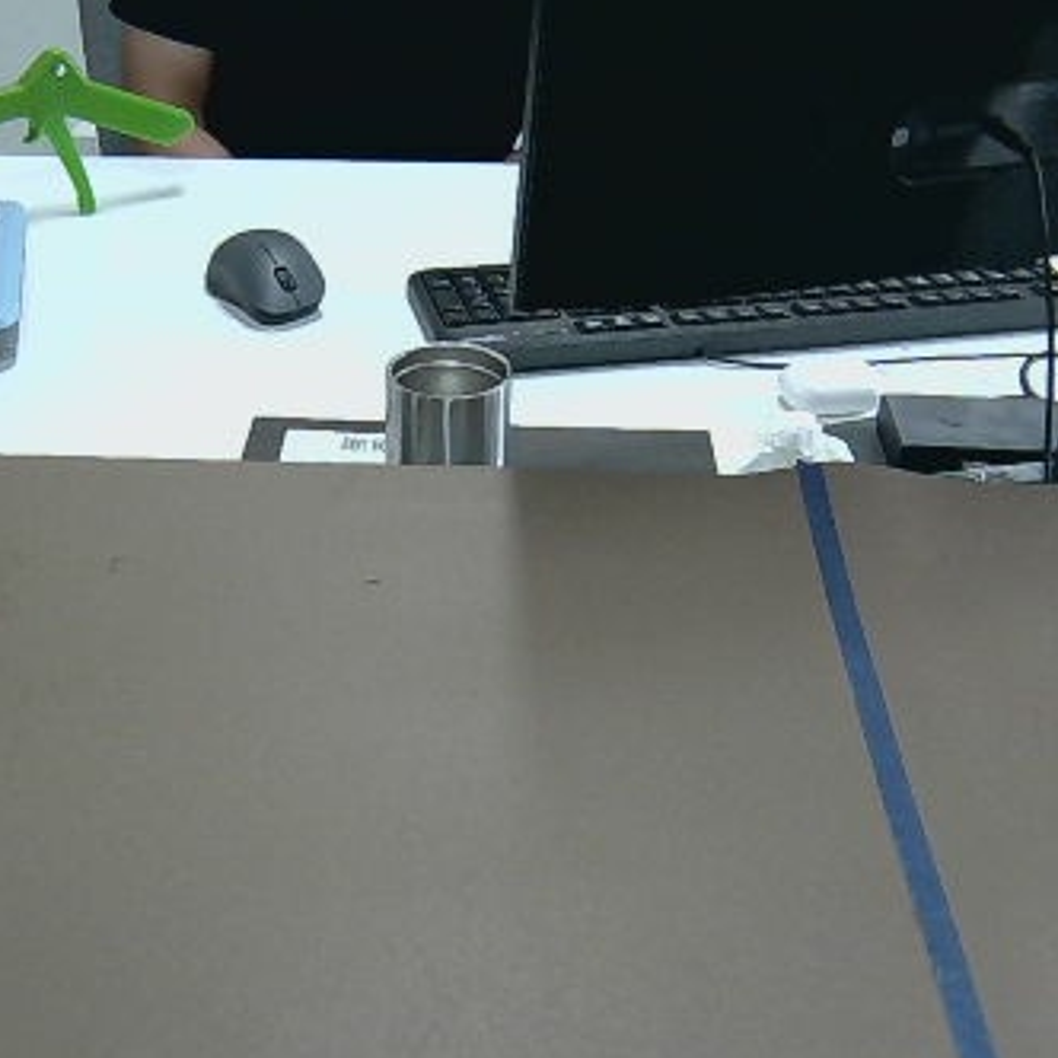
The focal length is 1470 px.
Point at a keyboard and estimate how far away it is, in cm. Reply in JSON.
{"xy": [460, 304], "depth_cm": 97.2}
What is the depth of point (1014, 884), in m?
0.431
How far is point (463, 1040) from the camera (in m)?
0.385
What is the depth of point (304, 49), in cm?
133.7
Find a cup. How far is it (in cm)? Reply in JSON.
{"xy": [447, 390], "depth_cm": 68.1}
